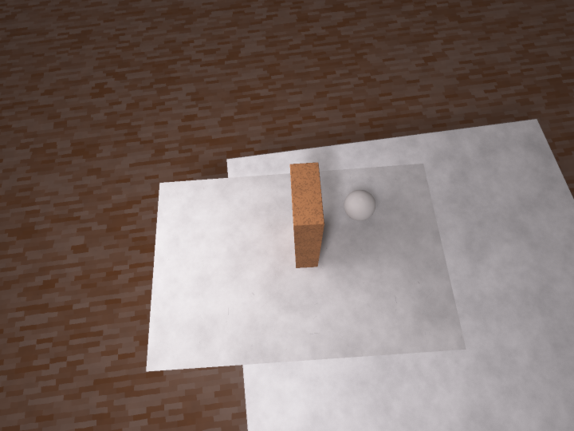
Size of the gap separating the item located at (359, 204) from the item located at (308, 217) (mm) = 67
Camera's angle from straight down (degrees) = 22
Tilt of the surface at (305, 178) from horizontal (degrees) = 0
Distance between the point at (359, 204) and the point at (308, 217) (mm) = 243
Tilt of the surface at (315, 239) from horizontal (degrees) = 90
